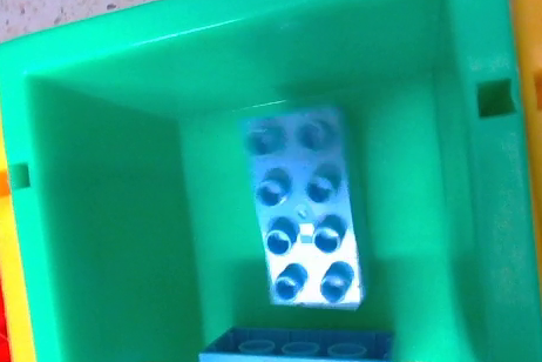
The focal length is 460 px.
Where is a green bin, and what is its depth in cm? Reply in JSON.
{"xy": [100, 163], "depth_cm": 13.7}
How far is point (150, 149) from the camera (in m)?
0.163
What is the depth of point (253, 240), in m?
0.178
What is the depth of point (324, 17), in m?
0.100
